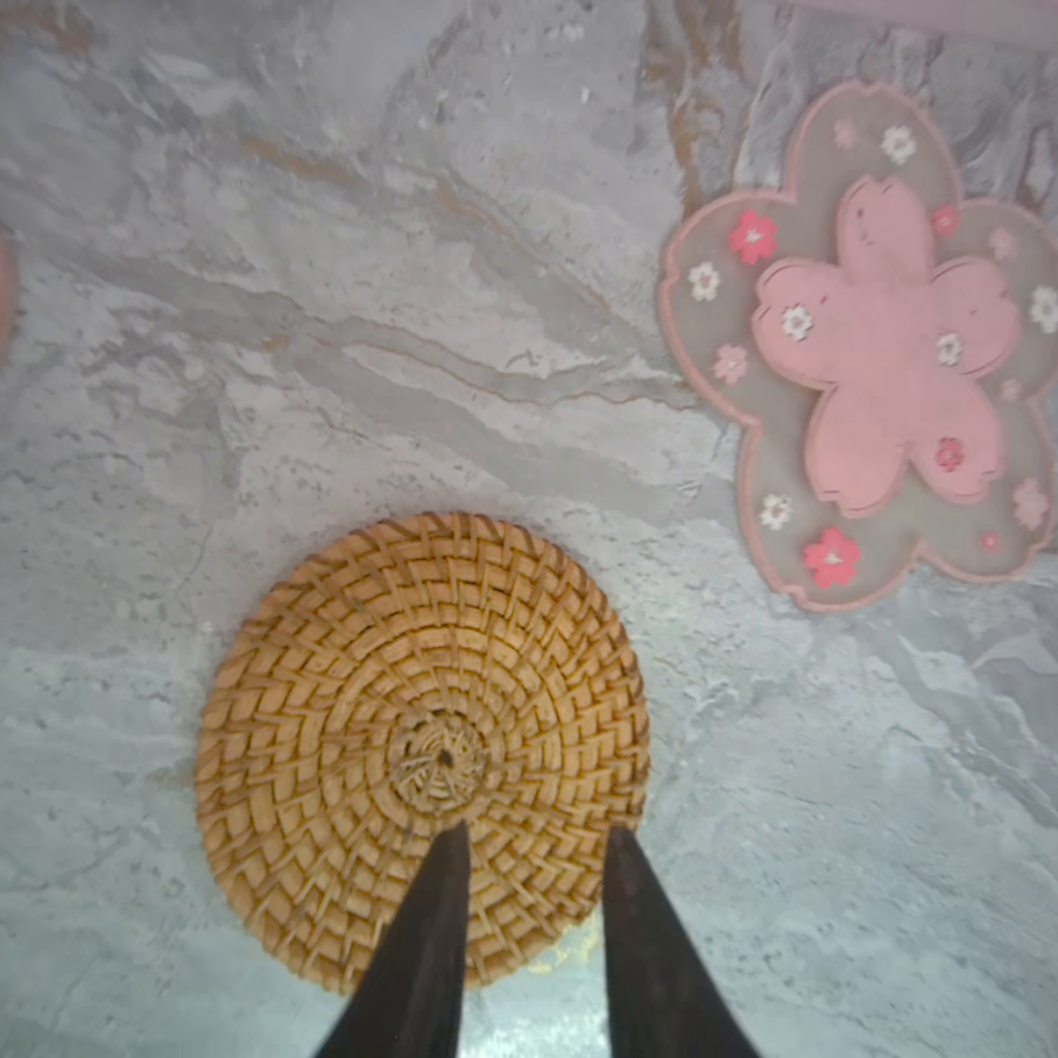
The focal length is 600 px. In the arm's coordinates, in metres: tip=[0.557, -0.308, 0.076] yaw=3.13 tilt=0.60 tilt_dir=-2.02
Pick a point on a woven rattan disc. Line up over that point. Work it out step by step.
Woven rattan disc: at (421, 743)
Where the gripper would land: (479, 754)
Gap right in the image ≈ -0.014 m
Gap up in the image ≈ 0.003 m
Image right, in the arm's axes = (cos(yaw), sin(yaw)) = (cos(3.13), sin(3.13)) = (-1.000, 0.012)
Image up, in the arm's axes = (-sin(yaw), cos(yaw)) = (-0.012, -1.000)
Move = gap right × image right + gap up × image up = -0.014 × (-1.000, 0.012) + 0.003 × (-0.012, -1.000) = (0.014, -0.003) m
New position = tip + move = (0.557, -0.308) + (0.014, -0.003) = (0.571, -0.311) m
Distance to move = √(0.014² + (-0.003)²) = 0.014 m
Already lined up (within 0.02 m)? 0.014 < 0.02, so yes
